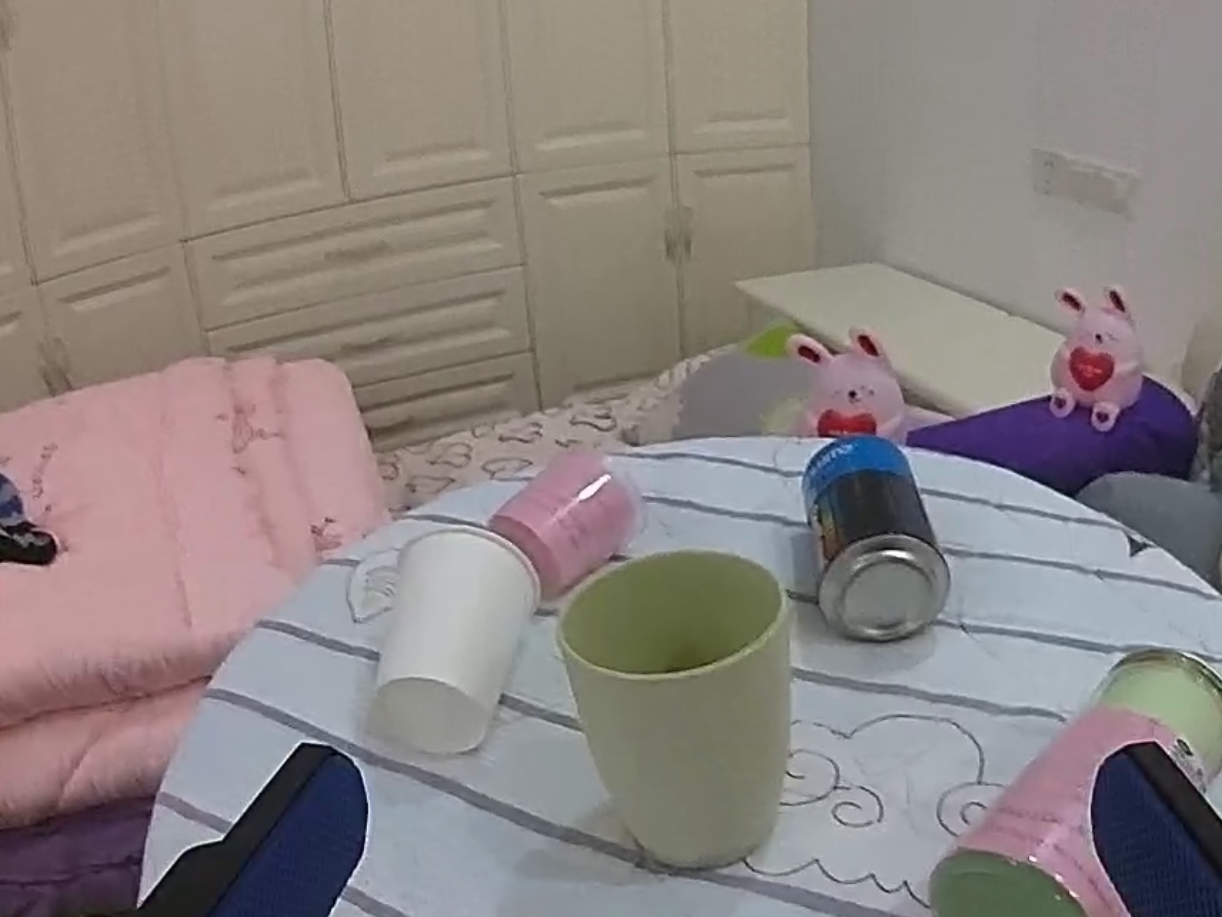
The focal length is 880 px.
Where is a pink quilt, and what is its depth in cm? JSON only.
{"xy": [183, 527], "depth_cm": 90.0}
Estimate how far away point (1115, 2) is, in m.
1.189
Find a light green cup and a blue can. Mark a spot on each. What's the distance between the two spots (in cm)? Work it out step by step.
Light green cup: at (674, 643), depth: about 33.5 cm
Blue can: at (881, 559), depth: about 40.6 cm
Offset across the image: about 9.6 cm
Depth offset = 40.6 - 33.5 = 7.1 cm
Total distance = sqrt(offset across the image^2 + depth offset^2) = sqrt(9.6^2 + 7.1^2) = 11.9 cm
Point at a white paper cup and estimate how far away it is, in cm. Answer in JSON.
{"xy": [468, 592], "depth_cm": 37.9}
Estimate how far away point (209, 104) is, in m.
1.537
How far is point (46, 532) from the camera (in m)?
0.826
